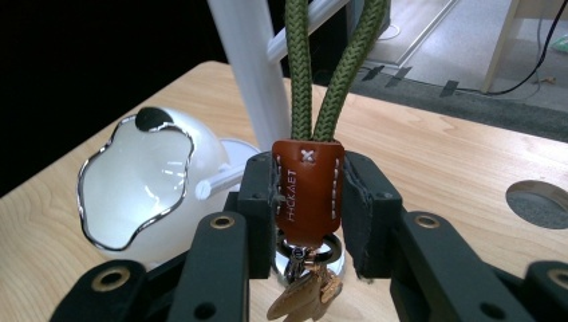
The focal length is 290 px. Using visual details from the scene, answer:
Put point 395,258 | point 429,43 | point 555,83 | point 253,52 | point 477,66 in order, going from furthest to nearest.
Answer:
point 429,43 → point 477,66 → point 555,83 → point 253,52 → point 395,258

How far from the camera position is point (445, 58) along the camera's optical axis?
1.482m

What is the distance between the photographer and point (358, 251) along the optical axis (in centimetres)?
7.7

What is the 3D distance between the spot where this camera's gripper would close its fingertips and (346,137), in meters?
0.243

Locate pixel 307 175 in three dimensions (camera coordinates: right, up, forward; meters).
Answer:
(0.007, -0.004, 0.082)

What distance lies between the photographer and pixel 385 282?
0.225m

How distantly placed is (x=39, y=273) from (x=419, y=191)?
15.45 inches

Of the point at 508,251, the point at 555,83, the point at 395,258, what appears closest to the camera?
the point at 395,258

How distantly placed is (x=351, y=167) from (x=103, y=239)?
230mm

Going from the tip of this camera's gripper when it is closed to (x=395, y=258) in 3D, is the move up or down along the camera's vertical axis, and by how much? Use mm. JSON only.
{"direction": "down", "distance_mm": 18}

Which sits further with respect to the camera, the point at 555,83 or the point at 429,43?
the point at 429,43

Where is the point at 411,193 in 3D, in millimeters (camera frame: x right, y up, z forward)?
(121, -31, 274)

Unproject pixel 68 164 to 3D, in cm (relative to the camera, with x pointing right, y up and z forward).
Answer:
(-31.6, -0.5, 42.6)

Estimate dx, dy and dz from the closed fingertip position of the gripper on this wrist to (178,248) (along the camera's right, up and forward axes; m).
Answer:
(-0.090, -0.062, 0.112)

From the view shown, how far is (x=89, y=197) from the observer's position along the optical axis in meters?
0.257

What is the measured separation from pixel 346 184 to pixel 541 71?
1.667 metres

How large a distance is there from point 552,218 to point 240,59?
0.284 metres

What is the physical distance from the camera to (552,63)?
1.284 meters

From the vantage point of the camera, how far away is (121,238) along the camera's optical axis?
25.1 centimetres

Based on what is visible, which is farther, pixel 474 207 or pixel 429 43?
pixel 429 43

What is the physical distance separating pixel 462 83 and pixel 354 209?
1519mm

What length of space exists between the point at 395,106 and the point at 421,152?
84mm

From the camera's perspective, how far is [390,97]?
1360 mm

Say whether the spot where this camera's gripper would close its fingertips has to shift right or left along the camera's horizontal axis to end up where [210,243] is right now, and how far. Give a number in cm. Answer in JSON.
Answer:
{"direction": "left", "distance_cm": 2.4}

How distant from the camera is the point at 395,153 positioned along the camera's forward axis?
31.1 cm

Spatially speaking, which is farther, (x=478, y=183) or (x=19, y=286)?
(x=19, y=286)

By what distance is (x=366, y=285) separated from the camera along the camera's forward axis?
22.6cm
